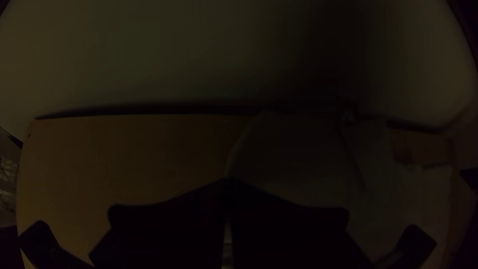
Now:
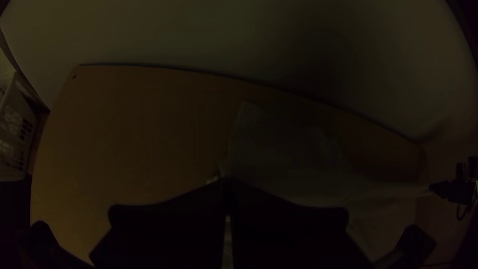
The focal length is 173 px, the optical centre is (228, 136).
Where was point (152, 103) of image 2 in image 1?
[83, 169]
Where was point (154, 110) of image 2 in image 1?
[85, 179]
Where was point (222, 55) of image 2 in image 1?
[156, 75]
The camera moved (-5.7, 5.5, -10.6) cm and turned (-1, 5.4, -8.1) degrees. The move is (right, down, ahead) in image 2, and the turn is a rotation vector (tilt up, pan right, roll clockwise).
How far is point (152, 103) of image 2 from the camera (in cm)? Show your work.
In image 1: (83, 169)
Lens distortion: too large to triangulate
Depth ≈ 21.9 cm
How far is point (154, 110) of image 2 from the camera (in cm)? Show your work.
In image 1: (85, 179)
Lens distortion: too large to triangulate
Depth ≈ 21.6 cm
